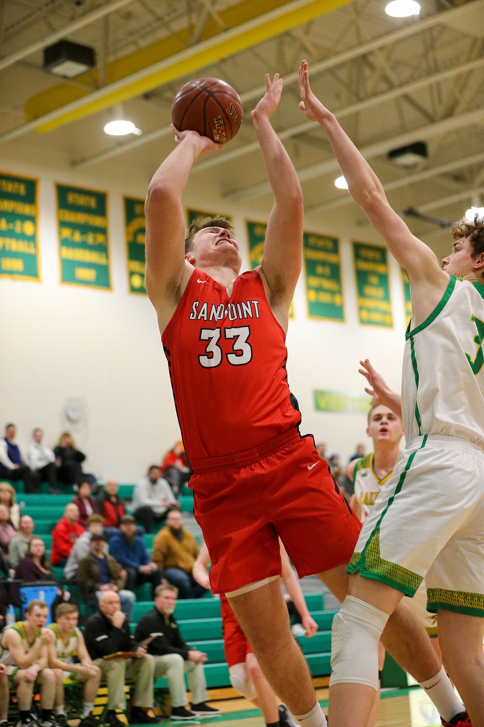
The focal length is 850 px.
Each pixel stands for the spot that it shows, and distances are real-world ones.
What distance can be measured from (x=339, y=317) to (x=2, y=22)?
10.2 meters

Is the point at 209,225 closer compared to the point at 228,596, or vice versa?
the point at 228,596

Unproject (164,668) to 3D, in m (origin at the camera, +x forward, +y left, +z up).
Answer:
(9.24, 0.85, -3.30)

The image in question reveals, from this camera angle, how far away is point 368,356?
838 inches

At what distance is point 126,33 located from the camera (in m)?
15.8

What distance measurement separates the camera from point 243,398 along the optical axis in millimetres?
3395

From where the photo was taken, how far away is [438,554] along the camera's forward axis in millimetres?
3162

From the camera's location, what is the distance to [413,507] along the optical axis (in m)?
2.91

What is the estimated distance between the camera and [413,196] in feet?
73.6

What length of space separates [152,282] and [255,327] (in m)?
0.48

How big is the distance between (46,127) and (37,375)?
4585 millimetres

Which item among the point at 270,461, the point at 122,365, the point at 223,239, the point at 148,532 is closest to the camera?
the point at 270,461

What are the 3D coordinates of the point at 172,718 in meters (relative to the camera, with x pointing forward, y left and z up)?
(8.92, 0.73, -3.71)

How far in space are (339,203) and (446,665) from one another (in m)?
17.8

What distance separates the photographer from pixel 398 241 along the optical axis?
10.7 ft

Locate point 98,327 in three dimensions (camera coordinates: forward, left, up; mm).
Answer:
(17188, 2898, 734)

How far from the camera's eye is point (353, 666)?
2818 millimetres

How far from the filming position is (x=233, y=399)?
3393mm

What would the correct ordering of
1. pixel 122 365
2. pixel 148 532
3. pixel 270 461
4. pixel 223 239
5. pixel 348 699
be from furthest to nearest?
pixel 122 365 > pixel 148 532 > pixel 223 239 > pixel 270 461 > pixel 348 699

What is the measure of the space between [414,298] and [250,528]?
1084mm

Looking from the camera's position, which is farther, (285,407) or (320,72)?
(320,72)

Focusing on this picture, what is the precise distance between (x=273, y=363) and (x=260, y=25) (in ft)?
33.3
